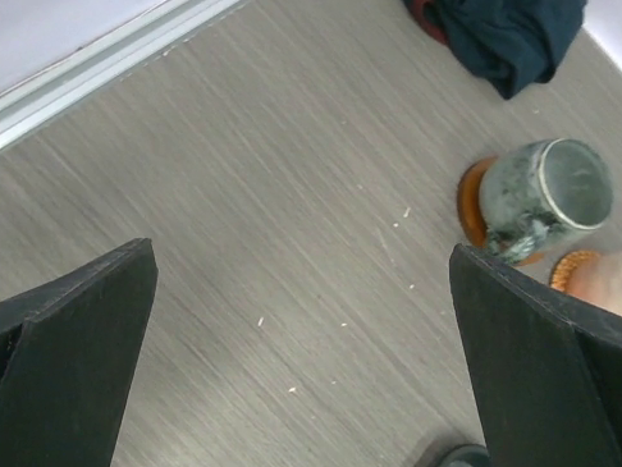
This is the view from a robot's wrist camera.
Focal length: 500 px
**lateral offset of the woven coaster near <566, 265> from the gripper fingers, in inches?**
10.1 in to the right

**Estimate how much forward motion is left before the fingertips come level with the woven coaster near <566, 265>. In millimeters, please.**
180 mm

